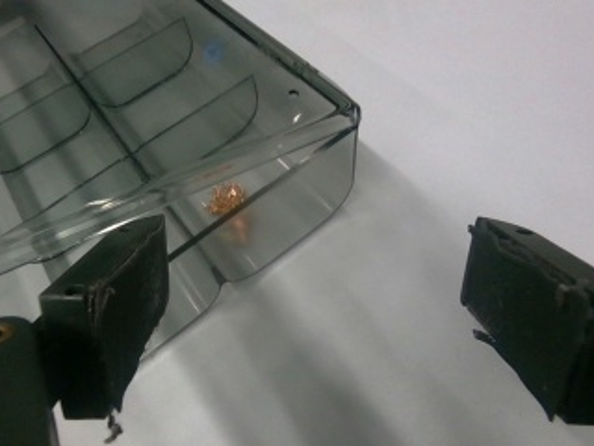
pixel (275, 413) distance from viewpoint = 13 centimeters
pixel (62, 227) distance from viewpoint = 16 centimeters
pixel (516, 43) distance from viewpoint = 20 centimeters
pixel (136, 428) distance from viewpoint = 13 centimeters
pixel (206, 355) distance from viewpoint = 14 centimeters
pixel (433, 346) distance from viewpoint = 13 centimeters
